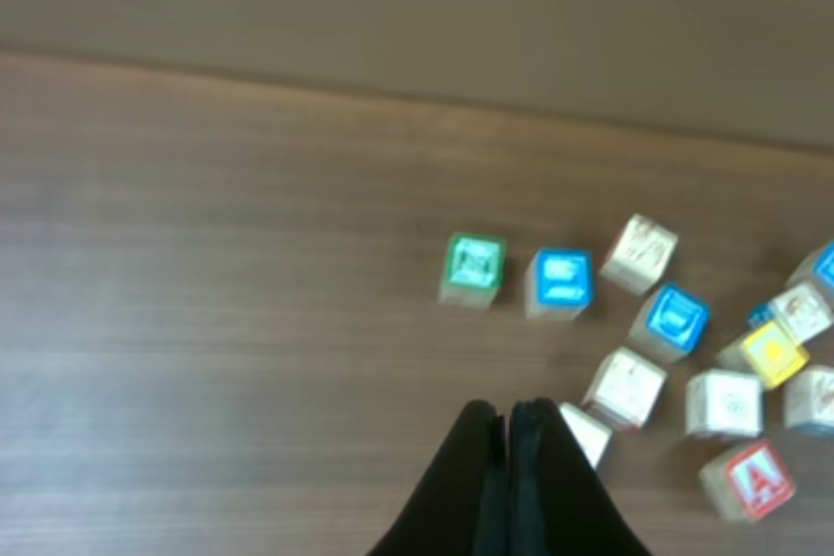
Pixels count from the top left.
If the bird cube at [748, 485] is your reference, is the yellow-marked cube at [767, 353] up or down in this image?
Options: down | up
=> up
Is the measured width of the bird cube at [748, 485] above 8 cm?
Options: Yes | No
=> No
